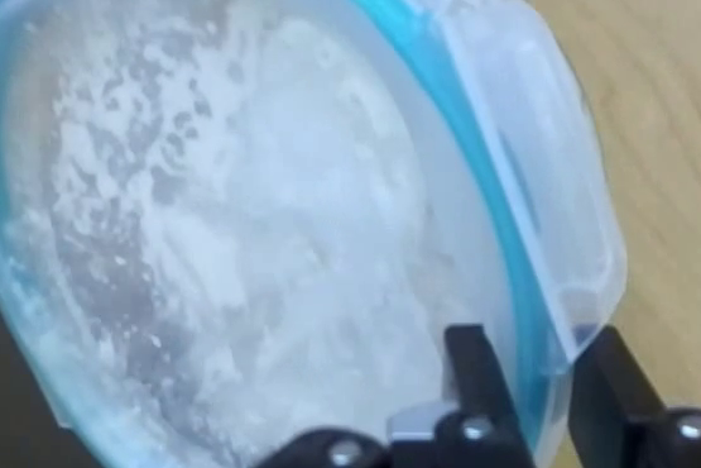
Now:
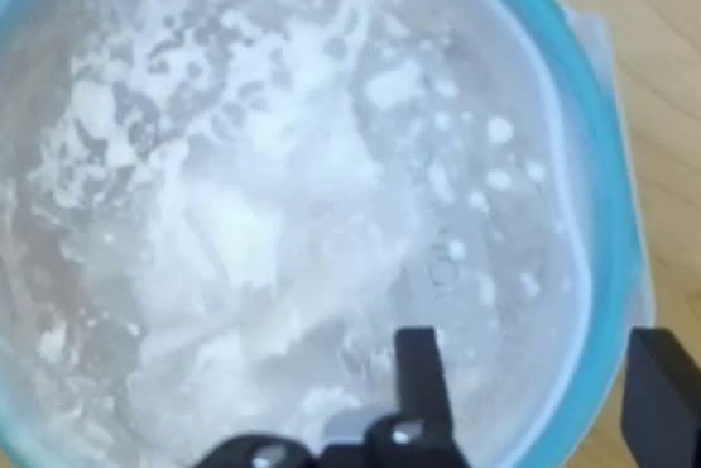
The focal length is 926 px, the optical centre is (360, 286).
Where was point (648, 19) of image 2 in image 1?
out of view
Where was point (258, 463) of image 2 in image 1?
on the gripper
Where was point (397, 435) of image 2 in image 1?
on the gripper
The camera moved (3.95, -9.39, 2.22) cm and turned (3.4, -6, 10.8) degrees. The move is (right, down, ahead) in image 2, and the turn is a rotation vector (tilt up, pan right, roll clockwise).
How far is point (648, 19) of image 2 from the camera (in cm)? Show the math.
In image 1: out of view, so can't triangulate
Depth by eye ≈ 24.6 cm
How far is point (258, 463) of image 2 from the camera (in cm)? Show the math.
In image 1: it moves with the camera, so can't triangulate
Depth by eye ≈ 11.7 cm
